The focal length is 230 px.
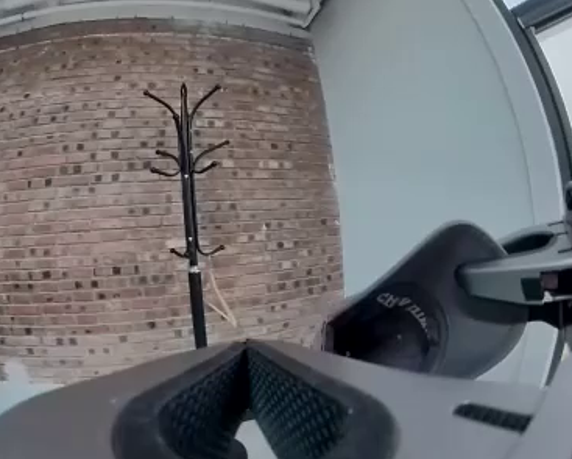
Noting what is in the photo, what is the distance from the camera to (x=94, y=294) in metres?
0.982

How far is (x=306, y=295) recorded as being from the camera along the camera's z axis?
154.5cm

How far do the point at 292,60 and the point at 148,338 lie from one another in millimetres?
2168

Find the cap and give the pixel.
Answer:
[426, 309]

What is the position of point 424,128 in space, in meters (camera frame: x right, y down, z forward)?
(0.743, -0.519, 1.121)

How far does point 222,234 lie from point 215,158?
0.462 meters

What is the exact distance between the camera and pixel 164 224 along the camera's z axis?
1171 mm

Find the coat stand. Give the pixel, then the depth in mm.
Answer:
(187, 214), 930 mm

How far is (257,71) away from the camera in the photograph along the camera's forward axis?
1479 mm

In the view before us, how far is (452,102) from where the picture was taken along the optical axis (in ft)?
3.175

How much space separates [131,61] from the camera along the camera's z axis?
1092 mm

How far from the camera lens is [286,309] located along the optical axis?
1.475 m

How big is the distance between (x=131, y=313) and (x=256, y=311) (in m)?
0.724

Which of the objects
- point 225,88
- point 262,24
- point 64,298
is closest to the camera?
point 64,298

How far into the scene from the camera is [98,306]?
98.9cm

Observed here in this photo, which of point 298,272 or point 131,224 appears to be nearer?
point 131,224

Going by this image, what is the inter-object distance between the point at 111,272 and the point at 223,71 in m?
1.453

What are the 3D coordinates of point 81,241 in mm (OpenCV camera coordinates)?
(-1069, 68, 964)

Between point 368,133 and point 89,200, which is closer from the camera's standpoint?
point 89,200
